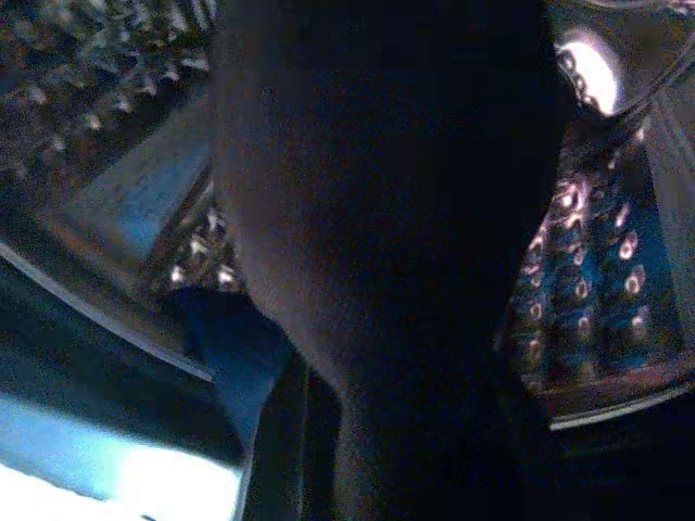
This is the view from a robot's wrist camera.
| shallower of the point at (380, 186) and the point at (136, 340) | The point at (380, 186) |
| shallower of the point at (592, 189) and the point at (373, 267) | The point at (373, 267) |
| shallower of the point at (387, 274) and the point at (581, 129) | The point at (387, 274) |
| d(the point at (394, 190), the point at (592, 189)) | 37 cm |
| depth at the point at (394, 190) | 7 cm |
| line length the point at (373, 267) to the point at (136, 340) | 21 cm |
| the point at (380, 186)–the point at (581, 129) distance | 41 cm |
